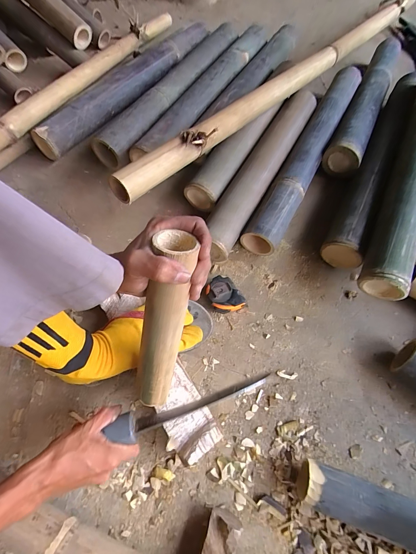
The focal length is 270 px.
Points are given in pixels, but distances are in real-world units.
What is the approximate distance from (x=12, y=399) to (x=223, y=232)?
17.90 inches

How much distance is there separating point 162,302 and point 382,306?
1.435ft

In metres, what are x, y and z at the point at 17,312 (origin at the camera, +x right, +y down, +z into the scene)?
(-0.163, 0.031, 0.234)

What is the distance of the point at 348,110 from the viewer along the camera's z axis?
0.61m

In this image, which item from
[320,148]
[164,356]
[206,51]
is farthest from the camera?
[206,51]

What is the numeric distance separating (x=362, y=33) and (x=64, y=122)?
75.9 cm

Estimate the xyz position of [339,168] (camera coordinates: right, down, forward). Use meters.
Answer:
(0.282, -0.233, 0.588)

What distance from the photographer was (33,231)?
0.553 feet

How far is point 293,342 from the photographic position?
49.1cm

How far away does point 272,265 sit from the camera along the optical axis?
21.68 inches

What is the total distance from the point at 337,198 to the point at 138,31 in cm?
79.8

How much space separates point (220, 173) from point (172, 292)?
37.0cm

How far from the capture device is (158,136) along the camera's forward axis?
0.59m

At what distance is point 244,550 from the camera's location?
37.9 cm

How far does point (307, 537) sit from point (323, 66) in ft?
2.90

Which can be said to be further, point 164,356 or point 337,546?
point 337,546

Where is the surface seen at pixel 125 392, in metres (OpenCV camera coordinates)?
(-0.139, 0.194, 0.460)

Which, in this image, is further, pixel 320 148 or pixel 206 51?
pixel 206 51

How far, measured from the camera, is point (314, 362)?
47.8 cm

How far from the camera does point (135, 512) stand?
0.40 metres

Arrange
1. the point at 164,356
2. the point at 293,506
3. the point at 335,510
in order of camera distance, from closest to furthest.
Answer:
the point at 164,356, the point at 335,510, the point at 293,506

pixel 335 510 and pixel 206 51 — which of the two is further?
pixel 206 51

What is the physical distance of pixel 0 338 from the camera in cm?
24.6
